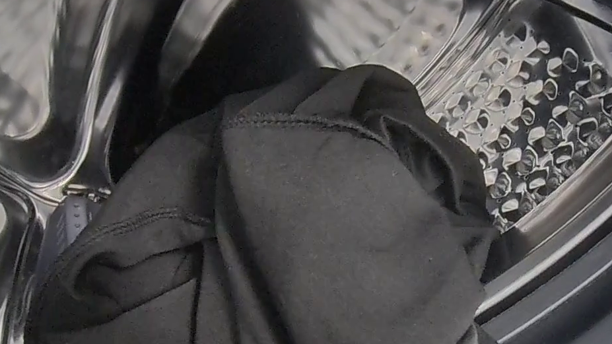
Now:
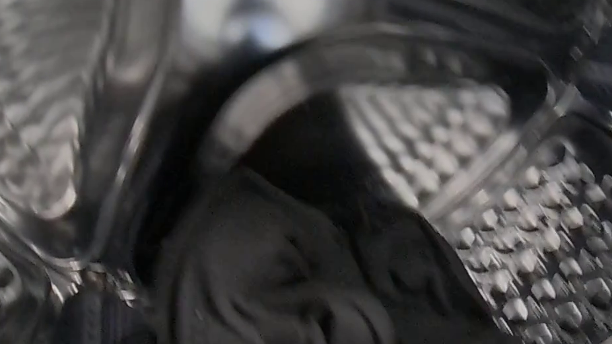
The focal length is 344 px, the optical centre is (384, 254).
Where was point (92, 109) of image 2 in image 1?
[62, 26]
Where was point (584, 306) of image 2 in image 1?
[551, 166]
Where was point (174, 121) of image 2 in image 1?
[143, 21]
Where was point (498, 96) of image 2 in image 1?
out of view
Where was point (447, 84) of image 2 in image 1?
out of view
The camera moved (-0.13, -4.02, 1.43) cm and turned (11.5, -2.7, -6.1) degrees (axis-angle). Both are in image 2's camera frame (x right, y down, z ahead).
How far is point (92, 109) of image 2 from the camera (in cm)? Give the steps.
In image 1: (62, 26)
Lens distortion: too large to triangulate
Depth by eye ≈ 14.0 cm
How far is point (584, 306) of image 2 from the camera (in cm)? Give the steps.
In image 1: (551, 166)
Lens distortion: too large to triangulate
Depth by eye ≈ 23.1 cm
